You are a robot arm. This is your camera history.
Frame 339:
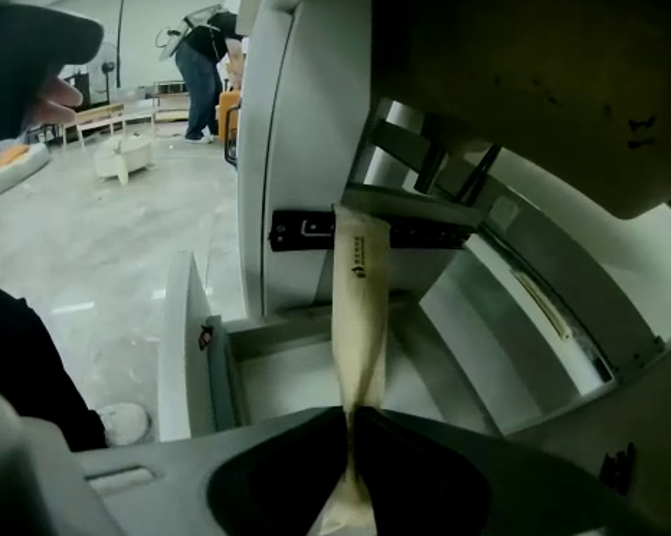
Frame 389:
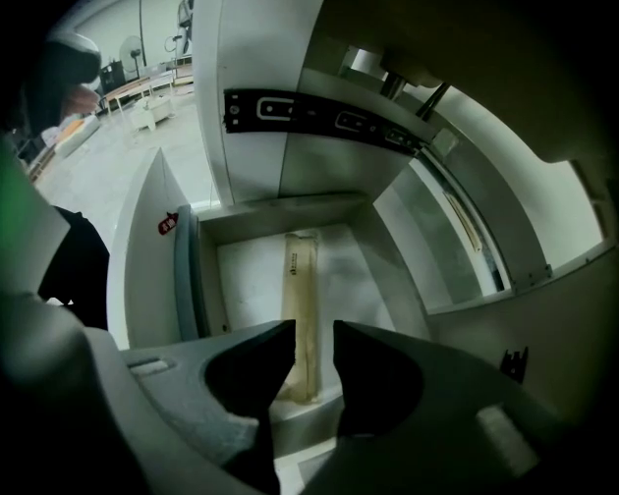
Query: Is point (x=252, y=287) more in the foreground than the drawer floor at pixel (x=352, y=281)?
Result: Yes
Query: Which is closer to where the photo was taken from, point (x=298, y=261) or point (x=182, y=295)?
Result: Point (x=182, y=295)
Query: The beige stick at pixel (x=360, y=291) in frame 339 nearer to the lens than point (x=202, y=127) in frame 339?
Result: Yes
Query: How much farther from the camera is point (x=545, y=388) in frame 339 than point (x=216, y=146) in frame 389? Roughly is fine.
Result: 7 inches
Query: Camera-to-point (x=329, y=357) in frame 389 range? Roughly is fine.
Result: 6 inches
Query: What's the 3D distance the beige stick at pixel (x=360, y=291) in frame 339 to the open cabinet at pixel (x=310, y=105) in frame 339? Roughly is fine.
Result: 4 inches
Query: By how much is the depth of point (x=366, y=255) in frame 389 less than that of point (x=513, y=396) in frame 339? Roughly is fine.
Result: 4 inches
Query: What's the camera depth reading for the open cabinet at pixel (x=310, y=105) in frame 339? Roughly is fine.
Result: 4 inches
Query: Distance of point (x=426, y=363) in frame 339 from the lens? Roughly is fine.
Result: 9 inches
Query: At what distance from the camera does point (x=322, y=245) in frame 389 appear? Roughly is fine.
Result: 8 inches
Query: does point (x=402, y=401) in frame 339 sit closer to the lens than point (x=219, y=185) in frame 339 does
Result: Yes
